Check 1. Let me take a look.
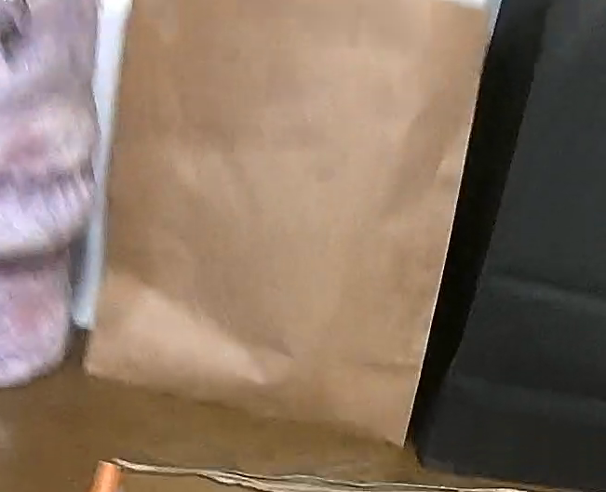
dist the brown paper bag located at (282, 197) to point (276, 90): 6.0 centimeters
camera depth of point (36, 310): 39.5 centimeters
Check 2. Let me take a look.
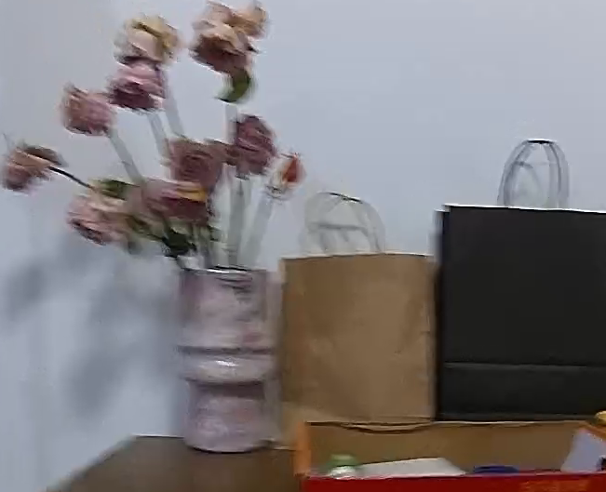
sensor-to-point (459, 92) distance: 98.1 centimeters
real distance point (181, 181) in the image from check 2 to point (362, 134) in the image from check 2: 30.9 centimeters
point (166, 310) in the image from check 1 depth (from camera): 42.0 centimeters
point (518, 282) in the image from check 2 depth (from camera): 85.0 centimeters
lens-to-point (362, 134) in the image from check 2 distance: 99.1 centimeters
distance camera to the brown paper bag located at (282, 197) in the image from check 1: 39.0 centimeters
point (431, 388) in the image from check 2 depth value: 87.5 centimeters
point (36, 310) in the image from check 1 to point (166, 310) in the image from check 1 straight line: 7.9 centimeters
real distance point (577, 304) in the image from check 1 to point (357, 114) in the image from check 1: 15.9 centimeters
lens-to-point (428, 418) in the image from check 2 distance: 86.8 centimeters
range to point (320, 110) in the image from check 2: 99.9 centimeters
